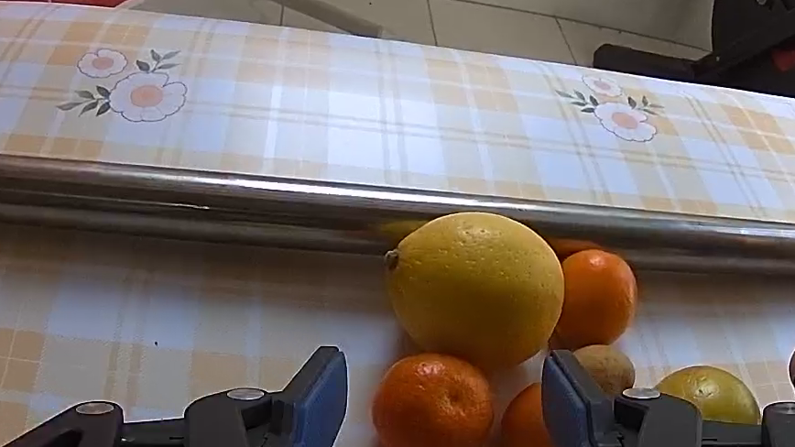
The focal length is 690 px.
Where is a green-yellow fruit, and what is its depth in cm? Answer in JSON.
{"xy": [476, 287], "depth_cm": 22.1}
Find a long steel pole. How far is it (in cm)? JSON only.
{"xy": [43, 191], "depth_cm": 23.0}
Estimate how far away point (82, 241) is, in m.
0.243
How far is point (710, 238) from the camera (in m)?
0.297
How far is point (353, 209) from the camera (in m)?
0.258
